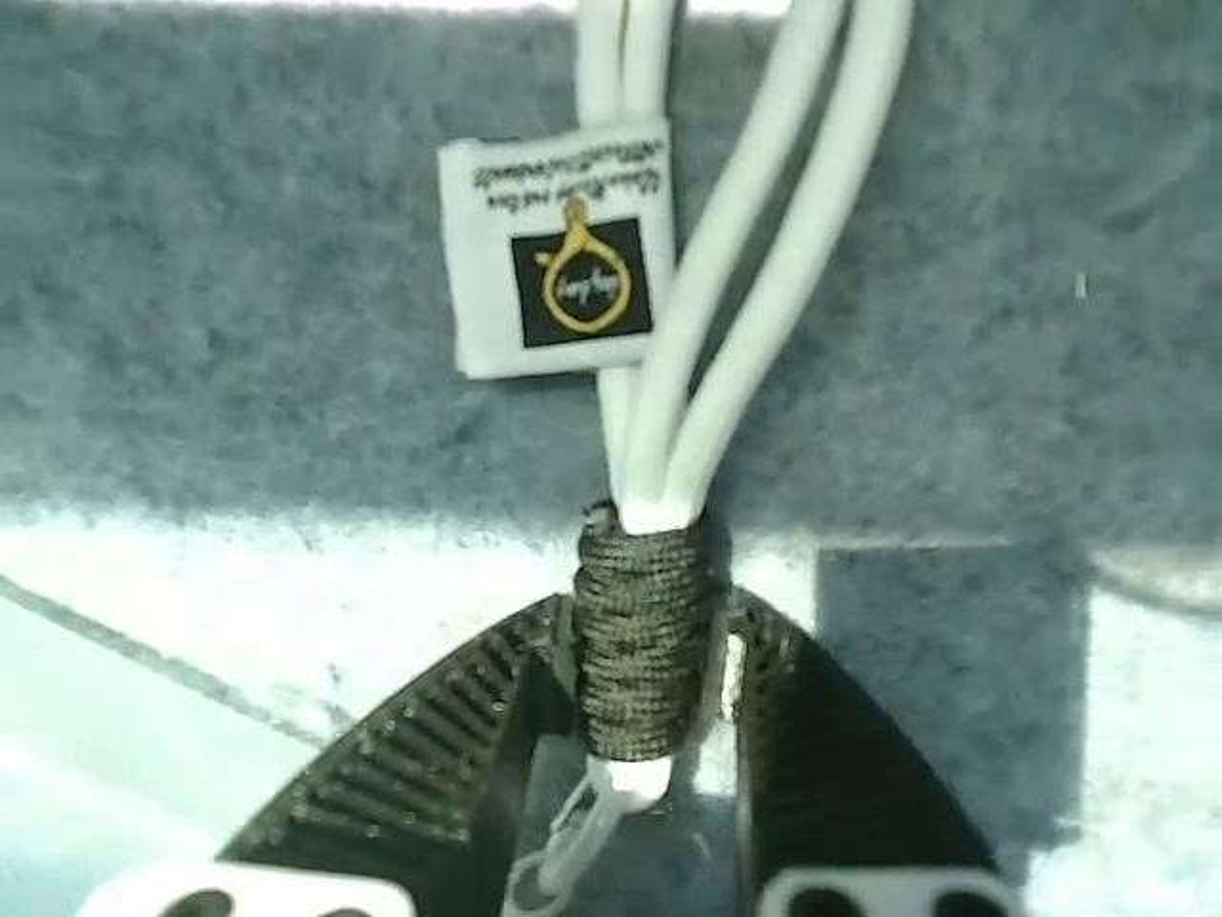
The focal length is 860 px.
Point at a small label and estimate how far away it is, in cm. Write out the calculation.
Pixel: (558, 228)
Endpoints: (551, 138), (573, 370)
Apparent span = sqrt((573 - 551)^2 + (370 - 138)^2) = 233 px
Physical span: about 2.8 cm
Distance = focal length * physical span / apparent span = 860 * 2.8 / 233 = 10.3 cm
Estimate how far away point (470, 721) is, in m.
0.099
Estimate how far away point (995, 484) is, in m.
0.114
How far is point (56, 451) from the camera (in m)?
0.121
